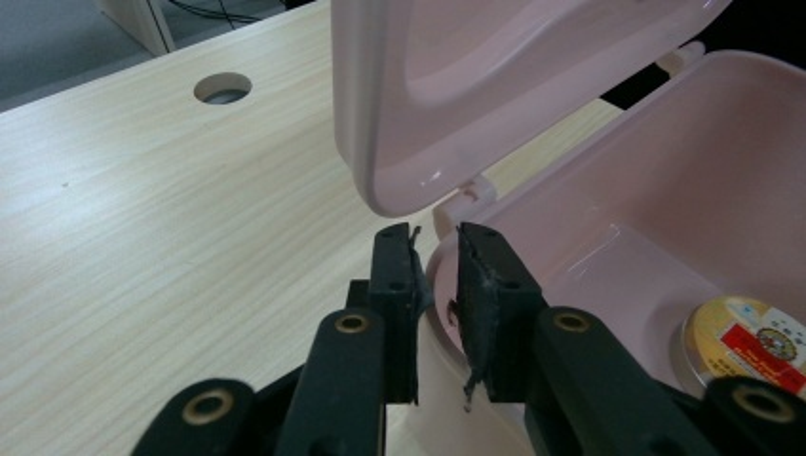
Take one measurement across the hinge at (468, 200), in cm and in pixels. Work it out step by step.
Real span ≈ 2.3 cm
Edges: (436, 223), (491, 185)
Apparent span = √((491 − 436)² + (223 − 185)²) = 67 px
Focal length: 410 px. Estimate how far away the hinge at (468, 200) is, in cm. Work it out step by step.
Depth = focal length × real span ÷ apparent span = 410 × 2.3 ÷ 67 = 14.1 cm
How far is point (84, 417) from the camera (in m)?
0.198
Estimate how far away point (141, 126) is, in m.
0.329
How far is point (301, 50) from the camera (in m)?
0.415
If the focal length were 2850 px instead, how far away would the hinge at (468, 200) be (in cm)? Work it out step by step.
Depth = focal length × real span ÷ apparent span = 2850 × 2.3 ÷ 67 = 97.8 cm
